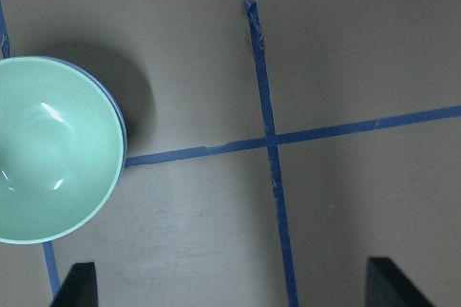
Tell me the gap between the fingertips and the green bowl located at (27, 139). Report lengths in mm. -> 316 millimeters
